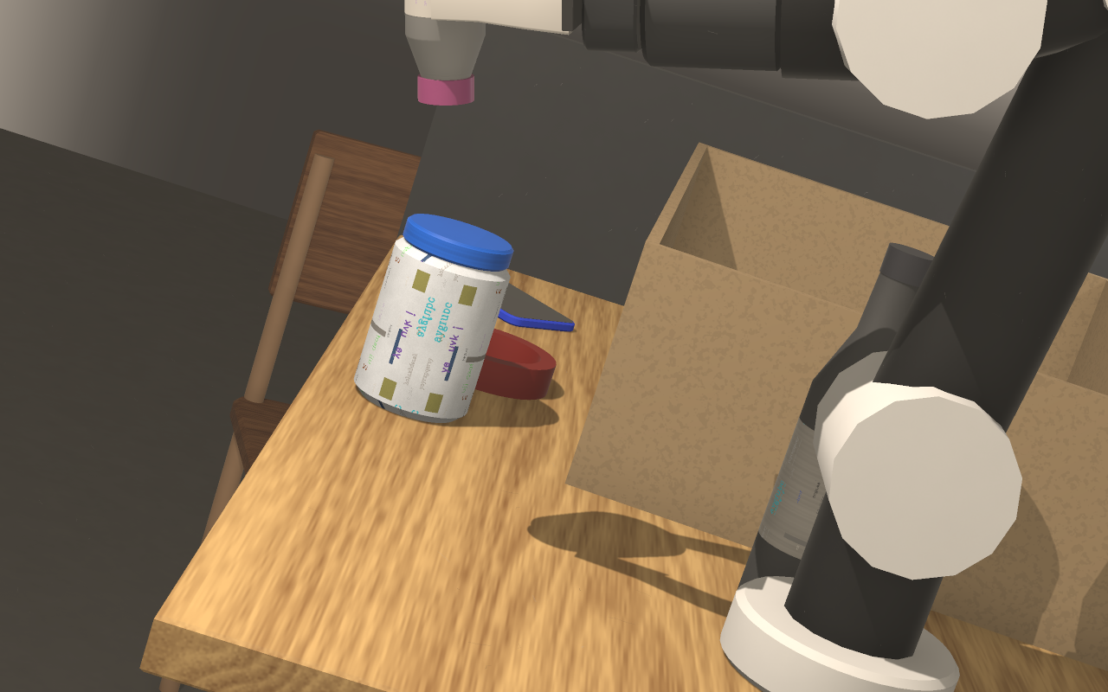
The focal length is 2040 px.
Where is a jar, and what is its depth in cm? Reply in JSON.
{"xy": [434, 318], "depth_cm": 135.3}
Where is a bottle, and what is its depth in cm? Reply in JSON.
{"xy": [442, 54], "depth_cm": 106.1}
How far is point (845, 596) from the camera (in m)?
1.099
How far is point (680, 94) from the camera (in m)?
2.033
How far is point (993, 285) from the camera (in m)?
1.054
